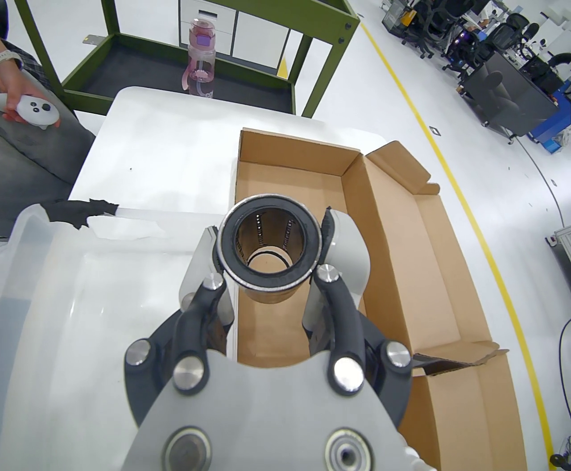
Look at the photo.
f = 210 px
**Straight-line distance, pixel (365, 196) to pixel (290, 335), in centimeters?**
24.5

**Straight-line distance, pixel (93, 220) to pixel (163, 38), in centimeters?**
207.5

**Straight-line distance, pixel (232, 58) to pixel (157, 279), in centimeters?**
190.3

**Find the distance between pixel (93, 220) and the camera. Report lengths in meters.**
0.205

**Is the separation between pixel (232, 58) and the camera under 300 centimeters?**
yep

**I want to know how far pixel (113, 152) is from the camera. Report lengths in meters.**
0.335

